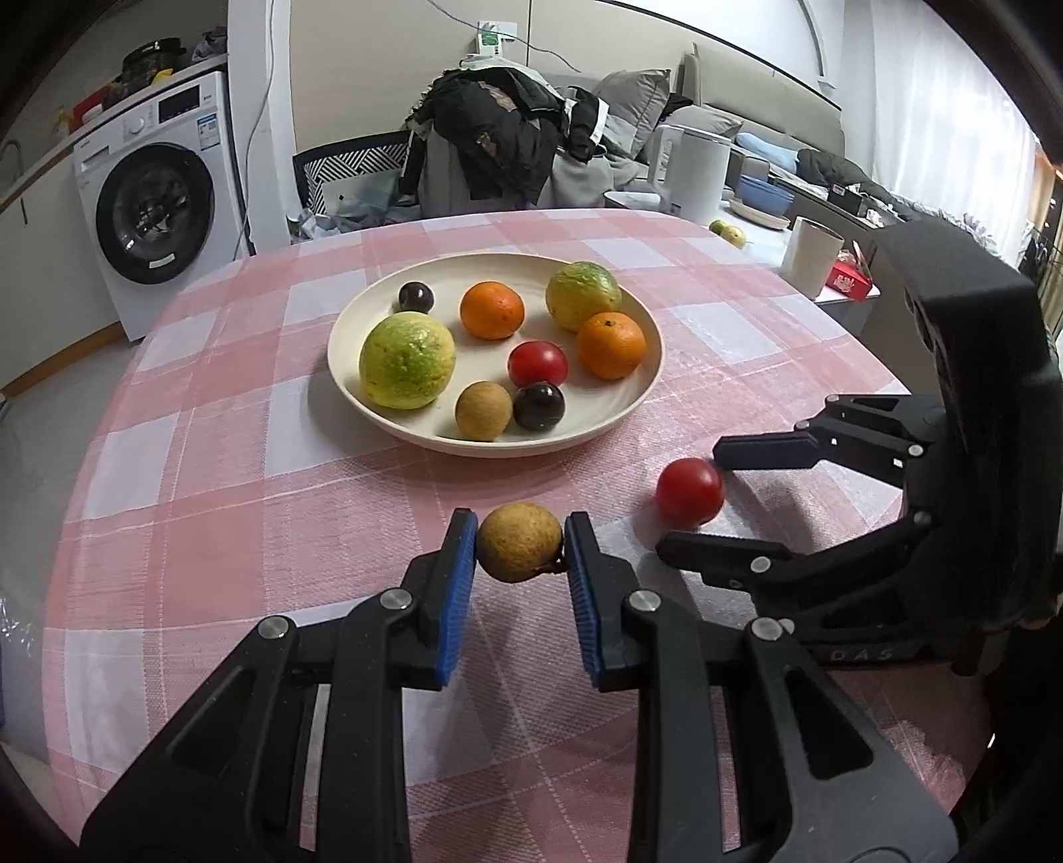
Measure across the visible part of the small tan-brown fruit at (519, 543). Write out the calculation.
True size ~ 2.3 cm
Endpoints: (511, 503), (527, 580)
Size in the image = sqrt((527 - 511)**2 + (580 - 503)**2) = 79 px
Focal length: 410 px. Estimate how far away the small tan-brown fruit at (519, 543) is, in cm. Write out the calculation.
Depth = focal length * true size / size in the image = 410 * 2.3 / 79 = 11.9 cm
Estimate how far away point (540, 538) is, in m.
0.112
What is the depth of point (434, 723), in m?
0.108
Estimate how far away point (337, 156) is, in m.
1.337
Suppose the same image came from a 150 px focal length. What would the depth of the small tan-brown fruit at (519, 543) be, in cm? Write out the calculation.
Depth = focal length * true size / size in the image = 150 * 2.3 / 79 = 4.4 cm
